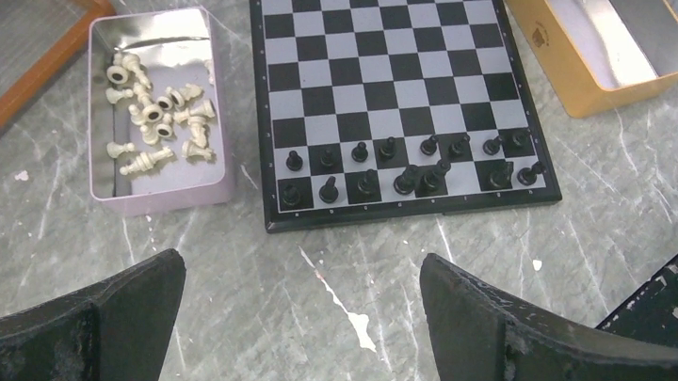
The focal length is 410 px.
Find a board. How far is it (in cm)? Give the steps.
Position in the image: (389, 61)
Opposite edges: (257, 108), (525, 81)
Size in pixels = sqrt((525 - 257)^2 + (108 - 81)^2) = 269 px
Physical size: about 27.8 cm
Depth = focal length * physical size / size in pixels = 410 * 27.8 / 269 = 42.4 cm
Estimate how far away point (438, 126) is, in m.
0.401
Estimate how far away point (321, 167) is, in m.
0.386
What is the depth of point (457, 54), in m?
0.427
